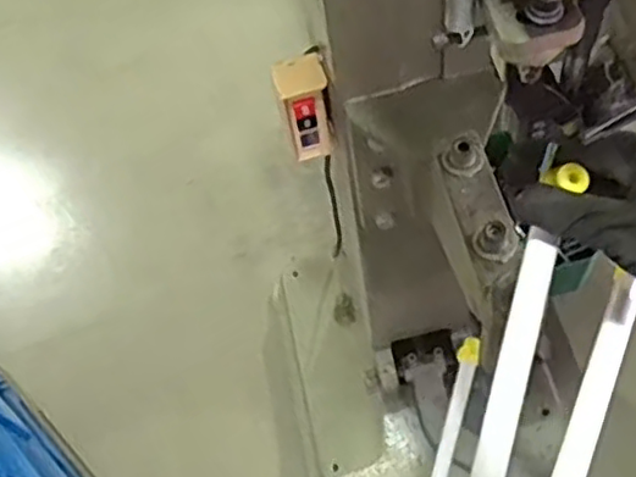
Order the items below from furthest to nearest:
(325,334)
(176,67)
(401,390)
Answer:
(176,67) → (325,334) → (401,390)

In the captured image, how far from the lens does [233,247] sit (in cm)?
175.4

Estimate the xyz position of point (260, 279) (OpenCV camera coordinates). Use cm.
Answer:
(-12.6, 9.2, 169.3)

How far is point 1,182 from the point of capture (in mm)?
1932

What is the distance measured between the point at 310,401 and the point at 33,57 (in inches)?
51.02

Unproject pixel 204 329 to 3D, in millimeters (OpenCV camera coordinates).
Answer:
(-251, 203, 1710)

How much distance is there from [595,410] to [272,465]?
3.781ft

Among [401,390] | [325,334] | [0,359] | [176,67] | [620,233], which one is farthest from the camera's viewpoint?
[176,67]

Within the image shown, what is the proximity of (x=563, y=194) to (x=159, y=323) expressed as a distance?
1.487m

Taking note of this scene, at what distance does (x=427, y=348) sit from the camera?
127.2cm

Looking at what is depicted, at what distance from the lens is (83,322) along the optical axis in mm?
1767

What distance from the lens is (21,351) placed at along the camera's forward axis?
173.6cm

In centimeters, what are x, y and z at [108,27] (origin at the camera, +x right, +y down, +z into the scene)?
(-56.6, -57.1, 210.3)

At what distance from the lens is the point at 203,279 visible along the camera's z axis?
1.755 metres

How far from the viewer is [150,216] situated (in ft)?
5.864

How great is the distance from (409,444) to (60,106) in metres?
1.322

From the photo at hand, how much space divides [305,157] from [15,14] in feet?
5.284

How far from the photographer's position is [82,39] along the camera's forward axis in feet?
6.930

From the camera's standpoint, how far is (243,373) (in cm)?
152.2

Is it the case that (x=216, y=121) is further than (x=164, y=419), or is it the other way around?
(x=216, y=121)

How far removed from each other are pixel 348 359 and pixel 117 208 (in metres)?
0.721

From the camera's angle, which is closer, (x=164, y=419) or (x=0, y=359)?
(x=164, y=419)

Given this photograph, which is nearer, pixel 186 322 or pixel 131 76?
pixel 186 322
